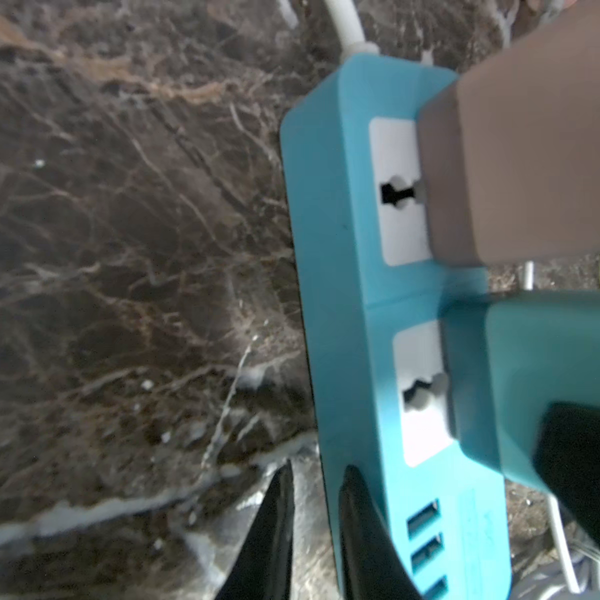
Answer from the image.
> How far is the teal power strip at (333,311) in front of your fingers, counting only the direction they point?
About 1.6 centimeters.
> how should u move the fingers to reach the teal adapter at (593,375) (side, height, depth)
5.1 centimeters to the right, 4.8 centimeters up, 1.4 centimeters back.
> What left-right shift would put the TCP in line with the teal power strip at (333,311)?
0.6 centimeters to the right.
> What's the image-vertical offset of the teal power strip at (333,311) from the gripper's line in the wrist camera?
4.3 centimeters up.
